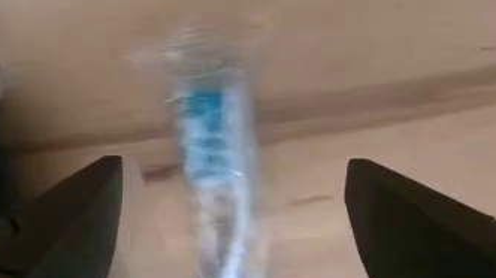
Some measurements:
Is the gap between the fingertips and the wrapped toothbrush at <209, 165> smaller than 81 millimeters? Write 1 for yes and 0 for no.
1
